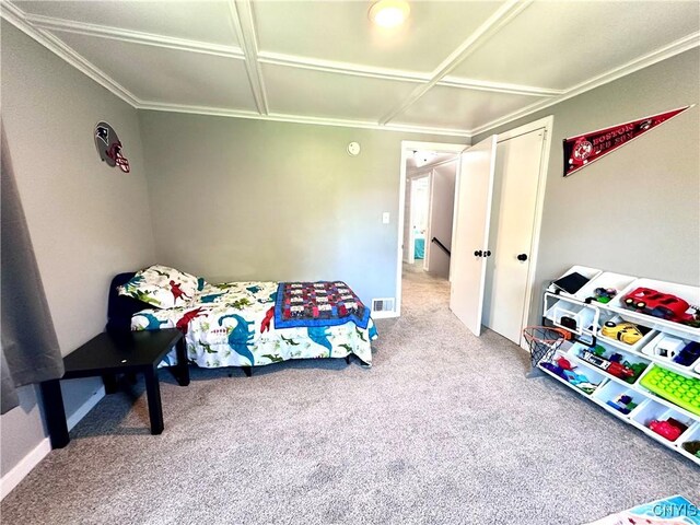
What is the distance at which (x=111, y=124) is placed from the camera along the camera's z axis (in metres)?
2.22

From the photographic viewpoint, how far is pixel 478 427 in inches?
68.8

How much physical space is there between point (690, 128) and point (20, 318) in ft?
12.0

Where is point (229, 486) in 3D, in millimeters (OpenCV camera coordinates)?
(-600, 1110, 1355)

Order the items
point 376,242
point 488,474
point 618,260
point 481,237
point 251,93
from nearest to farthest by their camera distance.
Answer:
point 488,474 → point 618,260 → point 251,93 → point 481,237 → point 376,242

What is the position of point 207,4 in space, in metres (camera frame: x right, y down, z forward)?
(-0.70, -1.25, 1.33)

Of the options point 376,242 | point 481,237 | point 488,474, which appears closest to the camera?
point 488,474

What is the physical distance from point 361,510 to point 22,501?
157 cm

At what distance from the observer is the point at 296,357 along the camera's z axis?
2.29m

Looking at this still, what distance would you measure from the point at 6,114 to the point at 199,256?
1755 mm

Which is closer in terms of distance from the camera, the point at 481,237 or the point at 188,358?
the point at 188,358

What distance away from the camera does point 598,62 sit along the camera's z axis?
1.80 meters

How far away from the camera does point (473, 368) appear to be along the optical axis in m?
2.43

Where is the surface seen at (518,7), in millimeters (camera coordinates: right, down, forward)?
(802, -1211, 1296)

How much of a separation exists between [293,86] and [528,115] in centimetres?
221

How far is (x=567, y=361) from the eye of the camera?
216 cm

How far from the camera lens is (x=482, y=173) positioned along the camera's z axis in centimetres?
289

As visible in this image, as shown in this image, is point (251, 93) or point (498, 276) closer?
point (251, 93)

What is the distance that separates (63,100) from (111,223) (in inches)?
33.1

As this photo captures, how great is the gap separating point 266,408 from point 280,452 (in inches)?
15.8

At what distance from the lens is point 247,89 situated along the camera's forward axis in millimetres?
2262

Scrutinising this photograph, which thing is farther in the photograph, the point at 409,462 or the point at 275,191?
the point at 275,191

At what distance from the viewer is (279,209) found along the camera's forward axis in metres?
3.09
